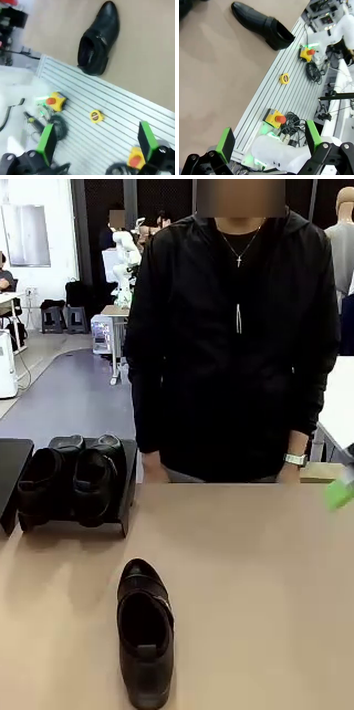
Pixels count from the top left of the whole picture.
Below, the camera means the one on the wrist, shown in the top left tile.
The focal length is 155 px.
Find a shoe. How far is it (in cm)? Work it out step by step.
Pixel: (97, 40)
Opposite edges: (84, 32), (114, 43)
Size in the image = sqrt((114 - 84)^2 + (43 - 32)^2) = 32 px
True size: about 10.2 cm
Depth = focal length * true size / size in the image = 155 * 10.2 / 32 = 49.4 cm
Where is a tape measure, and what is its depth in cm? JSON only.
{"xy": [95, 116], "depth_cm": 69.3}
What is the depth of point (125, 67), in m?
0.50
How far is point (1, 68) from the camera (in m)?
1.72
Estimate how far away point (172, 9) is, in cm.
41.0
